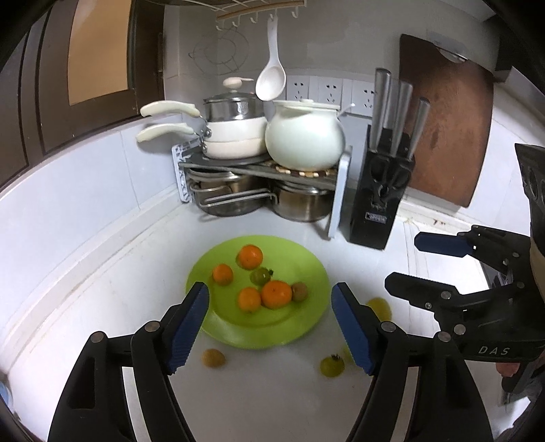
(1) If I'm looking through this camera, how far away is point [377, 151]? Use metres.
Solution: Around 0.285 meters.
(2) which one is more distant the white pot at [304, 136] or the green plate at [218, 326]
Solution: I think the white pot.
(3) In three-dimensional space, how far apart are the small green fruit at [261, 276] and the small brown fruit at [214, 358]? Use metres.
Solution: Somewhere around 0.141 meters.
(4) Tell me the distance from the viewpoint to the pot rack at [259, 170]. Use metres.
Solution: 0.393 meters, roughly.
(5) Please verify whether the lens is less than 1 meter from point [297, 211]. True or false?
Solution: true
